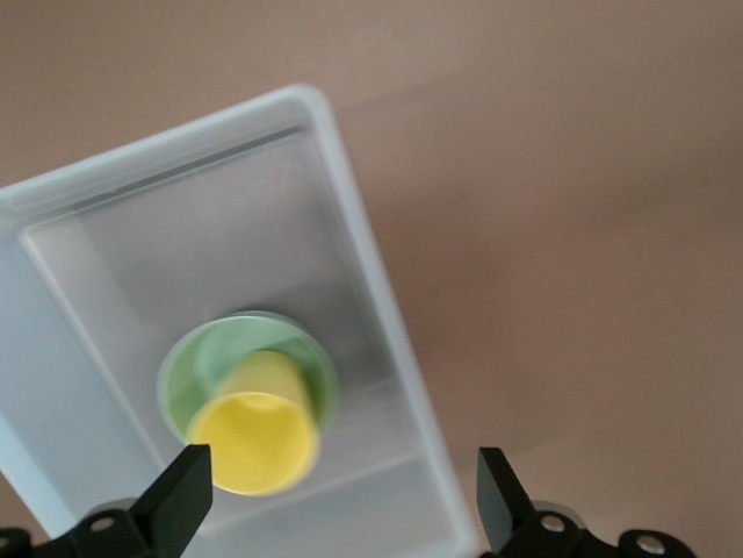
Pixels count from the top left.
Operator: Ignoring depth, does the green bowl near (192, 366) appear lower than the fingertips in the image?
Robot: No.
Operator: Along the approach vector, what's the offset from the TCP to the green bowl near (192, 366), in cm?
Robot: Something like 19.0 cm.
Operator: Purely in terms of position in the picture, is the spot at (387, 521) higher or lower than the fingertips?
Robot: In the picture, the spot at (387, 521) appears lower than the fingertips.
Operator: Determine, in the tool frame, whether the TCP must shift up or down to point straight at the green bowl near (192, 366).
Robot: Move down.
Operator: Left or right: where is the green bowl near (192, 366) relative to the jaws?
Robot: Left, that's it.
